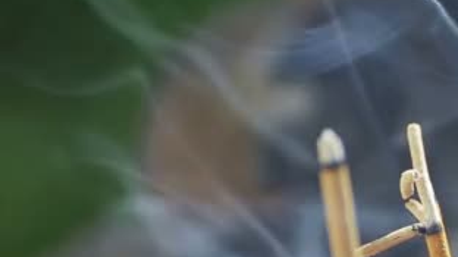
What's the camera's distance to the charred incense tip @ (422, 181)? A rough figure will do.
About 247 millimeters
Pixel (344, 229) — depth? A rough figure will do.
About 218 millimeters
Tell me the distance from the viewpoint to pixel (342, 232). A rough figure will do.
About 218 millimeters
